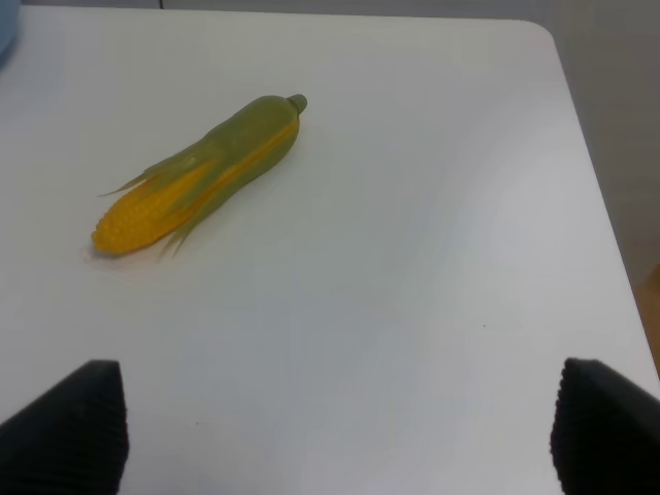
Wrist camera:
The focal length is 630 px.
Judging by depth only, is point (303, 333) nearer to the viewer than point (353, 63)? yes
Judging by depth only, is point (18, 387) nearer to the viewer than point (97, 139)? yes
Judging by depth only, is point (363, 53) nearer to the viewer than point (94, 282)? no
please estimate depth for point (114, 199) 18.8 inches
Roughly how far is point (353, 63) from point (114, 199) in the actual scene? 10.1 inches
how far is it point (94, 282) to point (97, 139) 5.6 inches
